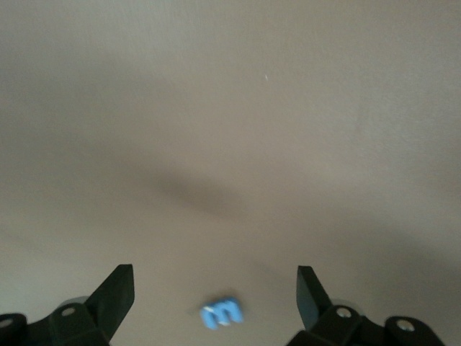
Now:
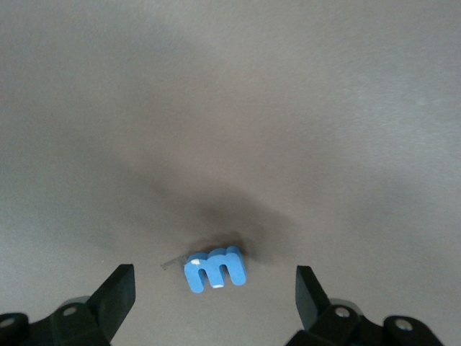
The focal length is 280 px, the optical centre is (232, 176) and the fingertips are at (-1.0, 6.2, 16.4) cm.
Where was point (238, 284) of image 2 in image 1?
[237, 321]
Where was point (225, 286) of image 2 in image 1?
[231, 324]
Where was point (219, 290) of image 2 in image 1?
[227, 327]
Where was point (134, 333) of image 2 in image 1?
out of view
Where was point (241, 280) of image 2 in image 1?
[239, 319]
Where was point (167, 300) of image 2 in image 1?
[191, 335]
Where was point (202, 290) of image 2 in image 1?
[213, 326]
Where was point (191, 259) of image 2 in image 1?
[203, 306]
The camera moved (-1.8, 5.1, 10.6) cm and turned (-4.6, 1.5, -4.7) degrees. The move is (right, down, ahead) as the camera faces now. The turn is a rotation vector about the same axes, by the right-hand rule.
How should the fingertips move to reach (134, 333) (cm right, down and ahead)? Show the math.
Match in image 1: out of view, so can't triangulate
Depth by eye: about 20.1 cm
Right of the camera: about -7.2 cm
Down from the camera: about 11.4 cm
From the fingertips = (right, down, depth) - fingertips = (-7.2, 11.4, 20.1) - (-1.0, 6.2, 16.4) = (-6.2, 5.2, 3.7) cm
Between the fingers? no
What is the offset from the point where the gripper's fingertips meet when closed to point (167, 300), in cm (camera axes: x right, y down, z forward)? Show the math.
Match in image 1: (191, 335)
Lens distortion: small
Corrected for the turn = (191, 335) rotated by (4.6, -1.5, 4.7) degrees = (174, 303)
Disparity in x = 174 - 167 = 7 px, too small to triangulate
Depth by eye: about 19.0 cm
Right of the camera = (x - centre x) * depth / focal length = (167 - 232) * 19.0 / 280 = -4.4 cm
Down from the camera = (y - centre y) * depth / focal length = (300 - 176) * 19.0 / 280 = 8.4 cm
From the fingertips = (right, down, depth) - fingertips = (-4.4, 8.4, 19.0) - (-1.0, 6.2, 16.4) = (-3.4, 2.2, 2.6) cm
Between the fingers? no
